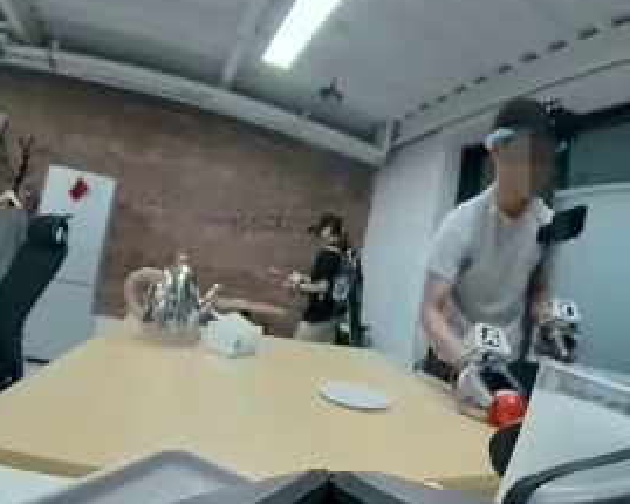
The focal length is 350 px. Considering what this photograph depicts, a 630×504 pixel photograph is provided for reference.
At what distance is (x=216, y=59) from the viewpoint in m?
3.03

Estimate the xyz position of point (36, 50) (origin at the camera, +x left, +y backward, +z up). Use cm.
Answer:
(232.1, -239.7, 176.2)

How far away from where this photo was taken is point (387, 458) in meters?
0.42

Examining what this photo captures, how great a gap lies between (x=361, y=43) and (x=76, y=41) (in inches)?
102.61

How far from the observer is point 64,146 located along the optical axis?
2.83 metres

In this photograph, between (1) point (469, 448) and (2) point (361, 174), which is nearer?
(1) point (469, 448)

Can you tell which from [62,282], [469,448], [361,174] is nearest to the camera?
[469,448]

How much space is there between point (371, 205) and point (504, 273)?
3.07 metres

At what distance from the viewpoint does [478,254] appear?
106.7 centimetres

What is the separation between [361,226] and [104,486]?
390.3cm

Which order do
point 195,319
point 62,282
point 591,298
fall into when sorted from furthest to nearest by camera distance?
point 62,282 > point 591,298 > point 195,319

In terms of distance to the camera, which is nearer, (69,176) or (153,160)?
(69,176)

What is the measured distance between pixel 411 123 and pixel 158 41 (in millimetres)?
2469

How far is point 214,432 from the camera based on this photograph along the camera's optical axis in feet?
1.35

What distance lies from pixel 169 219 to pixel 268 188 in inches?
40.00

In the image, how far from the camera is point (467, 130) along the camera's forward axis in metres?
2.90

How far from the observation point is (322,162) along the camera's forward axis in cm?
385.1

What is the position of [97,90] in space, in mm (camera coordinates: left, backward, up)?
(2009, -2932, 1548)

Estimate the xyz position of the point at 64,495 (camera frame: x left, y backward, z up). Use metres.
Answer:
(0.176, -0.181, -0.163)

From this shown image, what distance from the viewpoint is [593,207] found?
80.55 inches

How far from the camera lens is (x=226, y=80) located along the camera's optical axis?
10.132 feet

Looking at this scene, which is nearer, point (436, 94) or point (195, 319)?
point (195, 319)

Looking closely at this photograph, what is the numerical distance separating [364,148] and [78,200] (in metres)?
2.67
